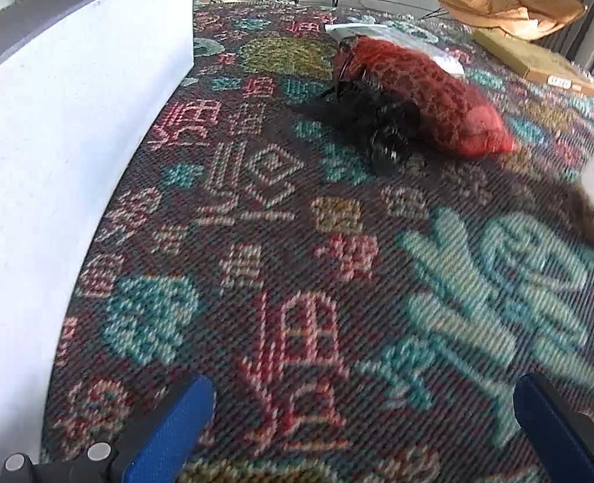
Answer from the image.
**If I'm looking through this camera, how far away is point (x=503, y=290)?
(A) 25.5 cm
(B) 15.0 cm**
(B)

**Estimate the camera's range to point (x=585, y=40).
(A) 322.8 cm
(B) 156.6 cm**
(B)

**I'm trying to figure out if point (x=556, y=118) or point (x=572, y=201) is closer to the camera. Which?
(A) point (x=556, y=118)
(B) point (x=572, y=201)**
(B)

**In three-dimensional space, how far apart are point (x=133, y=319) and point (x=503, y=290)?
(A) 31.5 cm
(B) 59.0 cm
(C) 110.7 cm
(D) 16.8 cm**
(D)

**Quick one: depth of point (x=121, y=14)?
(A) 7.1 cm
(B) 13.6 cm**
(B)

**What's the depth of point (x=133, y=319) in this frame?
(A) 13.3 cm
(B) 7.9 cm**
(A)

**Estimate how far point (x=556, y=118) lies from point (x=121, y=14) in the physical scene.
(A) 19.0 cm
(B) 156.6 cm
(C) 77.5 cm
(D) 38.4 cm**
(D)

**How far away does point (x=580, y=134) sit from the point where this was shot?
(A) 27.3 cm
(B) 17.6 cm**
(A)

